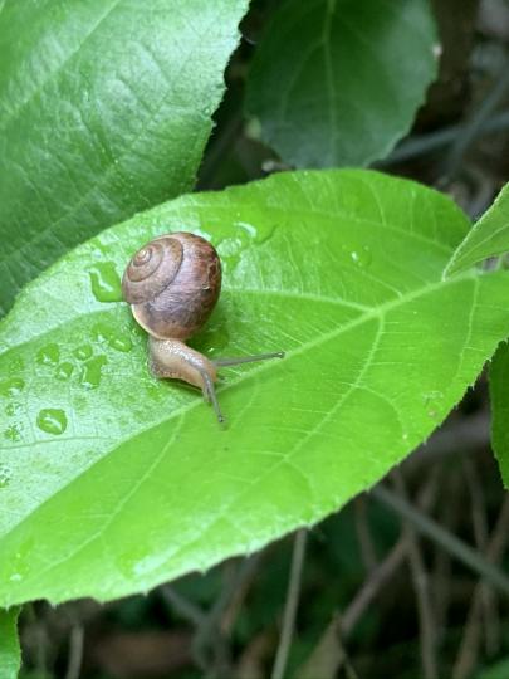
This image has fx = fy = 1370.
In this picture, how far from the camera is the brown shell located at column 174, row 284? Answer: 22 centimeters.
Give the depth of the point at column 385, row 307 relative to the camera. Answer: 22 centimeters.
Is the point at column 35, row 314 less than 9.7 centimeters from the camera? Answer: No.
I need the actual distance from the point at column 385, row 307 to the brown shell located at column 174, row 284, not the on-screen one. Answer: 3 centimeters.
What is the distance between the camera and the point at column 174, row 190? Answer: 22 centimeters.
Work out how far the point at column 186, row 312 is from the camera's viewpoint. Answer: 22 centimeters.
